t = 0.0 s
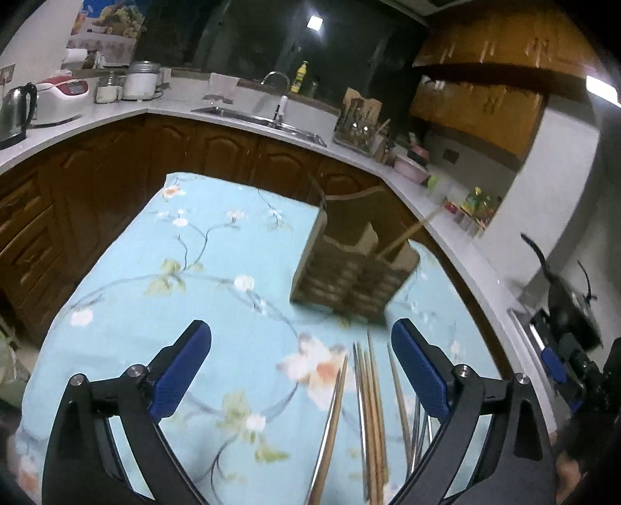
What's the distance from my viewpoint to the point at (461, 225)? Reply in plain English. The camera is 100.9 centimeters from the point at (461, 225).
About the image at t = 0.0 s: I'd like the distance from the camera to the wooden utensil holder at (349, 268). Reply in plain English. Approximately 30.5 centimeters.
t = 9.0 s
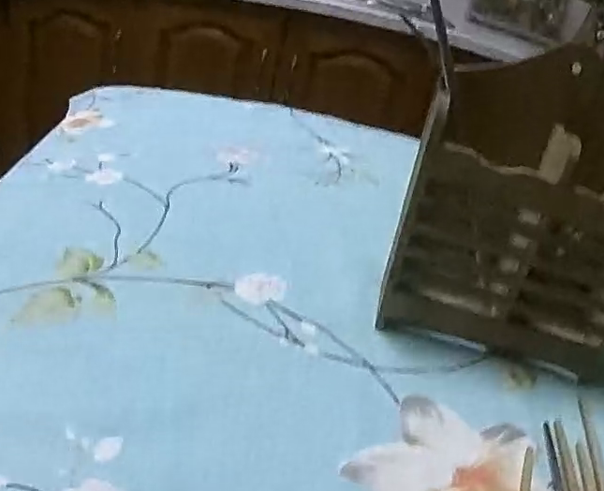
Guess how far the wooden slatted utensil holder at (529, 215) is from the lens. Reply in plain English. Estimated at 28.1 centimeters.
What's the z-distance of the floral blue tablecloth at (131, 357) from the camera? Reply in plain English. Approximately 27.3 centimeters.
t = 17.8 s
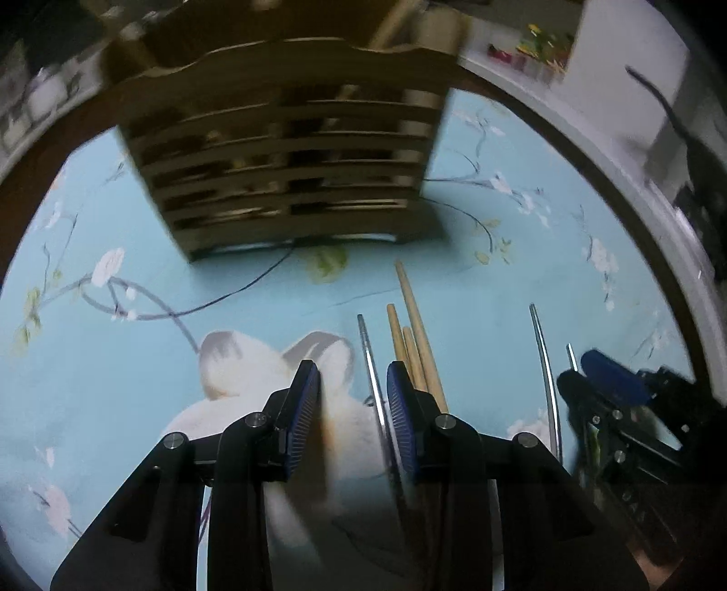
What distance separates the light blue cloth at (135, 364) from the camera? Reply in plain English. Roughly 11.6 centimeters.
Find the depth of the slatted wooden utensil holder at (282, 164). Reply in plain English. Estimated at 11.3 centimeters.
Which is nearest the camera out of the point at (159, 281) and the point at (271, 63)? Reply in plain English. the point at (271, 63)
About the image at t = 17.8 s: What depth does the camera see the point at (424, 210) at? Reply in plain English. Its depth is about 18.9 centimeters.
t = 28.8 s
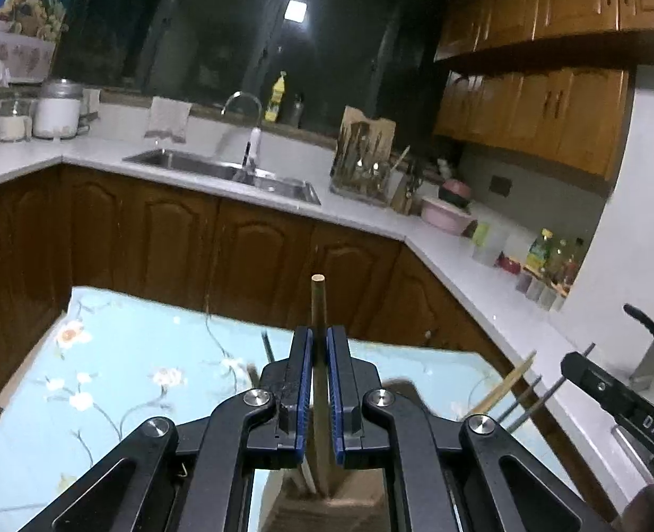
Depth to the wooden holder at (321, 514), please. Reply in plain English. Looks like 18.7 centimeters.
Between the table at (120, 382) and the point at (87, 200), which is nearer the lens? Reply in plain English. The table at (120, 382), I think.
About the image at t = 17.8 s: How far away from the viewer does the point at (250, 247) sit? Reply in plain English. It's 16.0 centimeters away.
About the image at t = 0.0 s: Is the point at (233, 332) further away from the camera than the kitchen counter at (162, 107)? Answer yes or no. No.
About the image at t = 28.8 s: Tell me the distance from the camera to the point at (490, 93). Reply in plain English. 121.9 centimeters from the camera.
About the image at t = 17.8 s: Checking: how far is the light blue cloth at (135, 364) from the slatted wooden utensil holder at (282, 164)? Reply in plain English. About 12.8 centimeters apart.
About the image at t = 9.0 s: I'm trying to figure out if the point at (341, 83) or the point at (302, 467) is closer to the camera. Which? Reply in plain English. The point at (302, 467), by the look of it.
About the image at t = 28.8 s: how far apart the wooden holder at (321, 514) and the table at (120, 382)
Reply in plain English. About 28.6 centimeters apart.
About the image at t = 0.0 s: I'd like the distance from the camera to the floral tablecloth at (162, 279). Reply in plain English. The camera is 28.8 centimeters from the floral tablecloth at (162, 279).
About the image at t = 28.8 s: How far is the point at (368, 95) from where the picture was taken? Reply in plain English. Somewhere near 166.1 centimeters.
